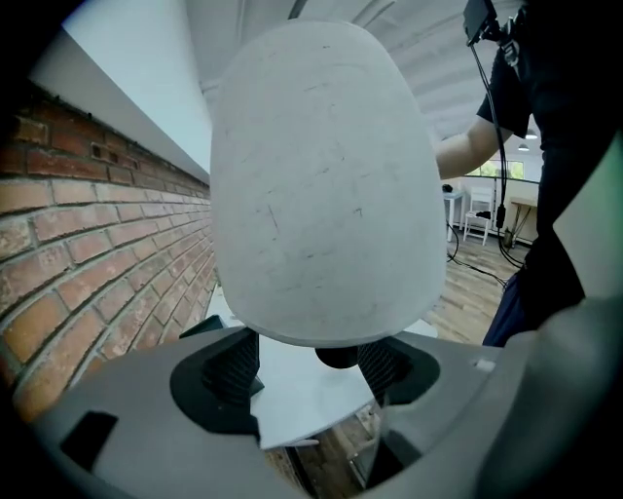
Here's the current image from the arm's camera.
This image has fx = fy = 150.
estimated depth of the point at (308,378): 25.3 centimeters
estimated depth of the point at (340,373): 25.0 centimeters
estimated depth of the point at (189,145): 52.6 centimeters
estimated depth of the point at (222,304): 55.2 centimeters
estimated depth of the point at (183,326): 35.5 centimeters
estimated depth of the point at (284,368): 28.1 centimeters
